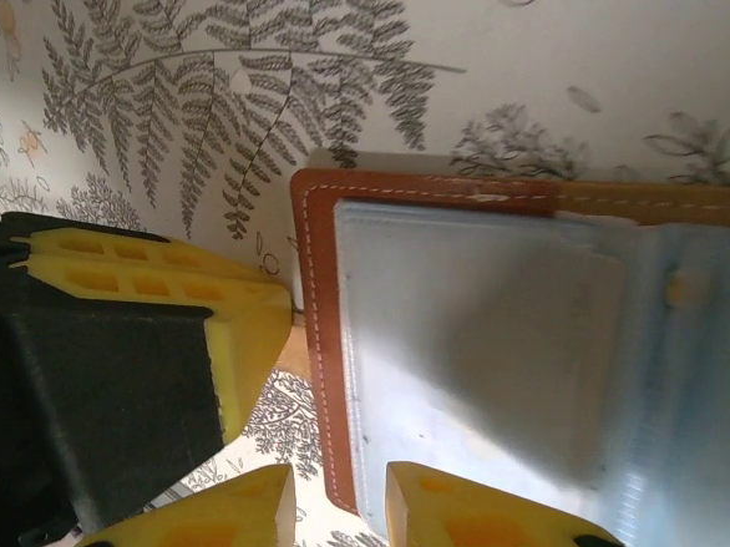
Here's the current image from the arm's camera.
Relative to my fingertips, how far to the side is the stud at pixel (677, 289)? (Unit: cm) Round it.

5 to the right

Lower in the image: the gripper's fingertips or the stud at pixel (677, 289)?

the gripper's fingertips

